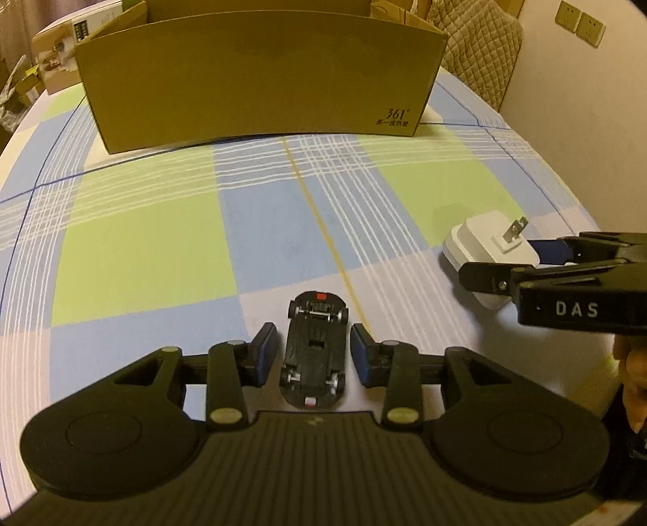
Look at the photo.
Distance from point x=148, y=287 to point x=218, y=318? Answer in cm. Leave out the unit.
5.6
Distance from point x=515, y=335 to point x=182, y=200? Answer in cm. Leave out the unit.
28.4
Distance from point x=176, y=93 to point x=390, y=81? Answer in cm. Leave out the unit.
19.5
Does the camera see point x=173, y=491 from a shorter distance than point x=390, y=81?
Yep
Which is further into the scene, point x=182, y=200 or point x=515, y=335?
point x=182, y=200
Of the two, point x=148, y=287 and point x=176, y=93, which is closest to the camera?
point x=148, y=287
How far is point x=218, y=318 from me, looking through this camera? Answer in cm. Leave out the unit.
17.7
